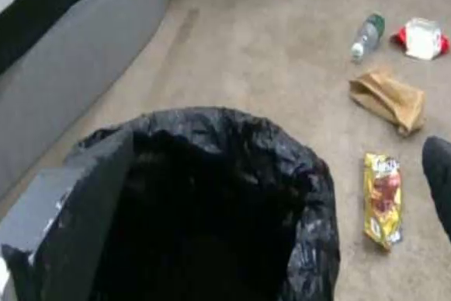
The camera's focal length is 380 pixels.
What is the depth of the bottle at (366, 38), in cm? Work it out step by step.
Physical size ≈ 14.8 cm
Opposite edges: (356, 61), (379, 14)
Size in pixels = sqrt((379 - 356)^2 + (61 - 14)^2) = 52 px
Distance = focal length * physical size / size in pixels = 380 * 14.8 / 52 = 108.2 cm
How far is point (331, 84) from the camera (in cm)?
98.9
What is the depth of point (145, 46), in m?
1.195
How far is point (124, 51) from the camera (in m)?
1.089
